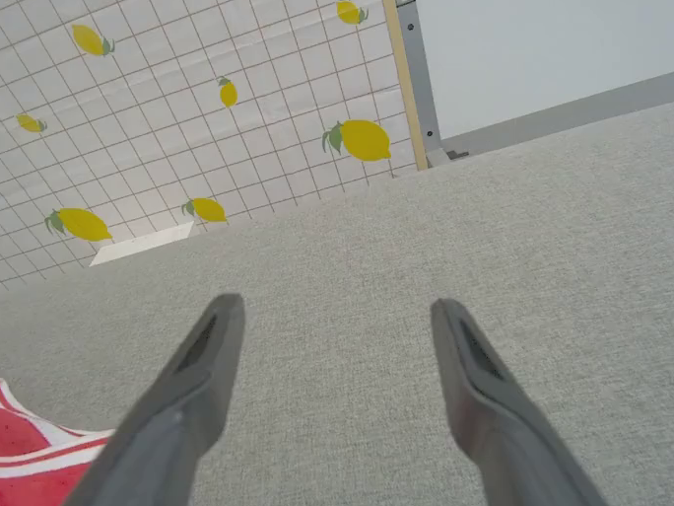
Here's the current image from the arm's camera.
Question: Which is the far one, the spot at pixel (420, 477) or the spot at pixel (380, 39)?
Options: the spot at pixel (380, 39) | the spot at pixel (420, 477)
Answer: the spot at pixel (380, 39)

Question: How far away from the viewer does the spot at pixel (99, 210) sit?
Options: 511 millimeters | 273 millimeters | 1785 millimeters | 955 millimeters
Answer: 955 millimeters

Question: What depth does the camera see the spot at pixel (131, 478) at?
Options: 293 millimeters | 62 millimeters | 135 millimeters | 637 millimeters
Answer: 62 millimeters

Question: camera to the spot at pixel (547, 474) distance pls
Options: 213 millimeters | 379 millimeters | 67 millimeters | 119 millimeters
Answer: 67 millimeters

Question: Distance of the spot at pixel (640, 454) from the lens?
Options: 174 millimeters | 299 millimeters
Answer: 174 millimeters

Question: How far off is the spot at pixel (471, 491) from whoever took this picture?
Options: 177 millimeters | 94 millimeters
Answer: 177 millimeters

